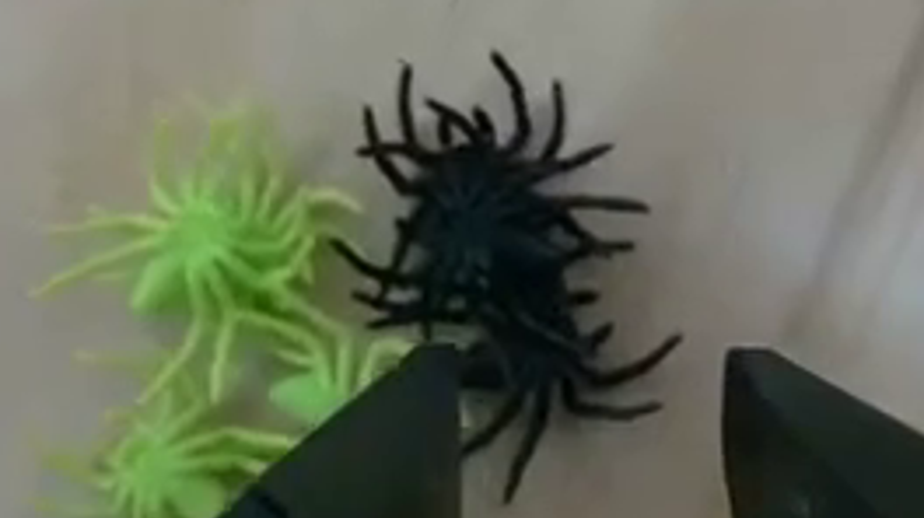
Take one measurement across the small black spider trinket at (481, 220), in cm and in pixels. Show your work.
Real span ≈ 4.7 cm
Opposite edges: (399, 85), (602, 417)
Span in the image = √((602 - 399)² + (417 - 85)²) = 389 px
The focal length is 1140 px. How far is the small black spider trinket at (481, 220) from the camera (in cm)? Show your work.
Depth = focal length · real span / span in the image = 1140 · 4.7 / 389 = 13.8 cm
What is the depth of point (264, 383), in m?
0.137
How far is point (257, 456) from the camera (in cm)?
13.6
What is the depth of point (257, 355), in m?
0.138
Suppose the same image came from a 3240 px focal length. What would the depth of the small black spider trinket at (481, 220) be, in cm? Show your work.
Depth = focal length · real span / span in the image = 3240 · 4.7 / 389 = 39.1 cm
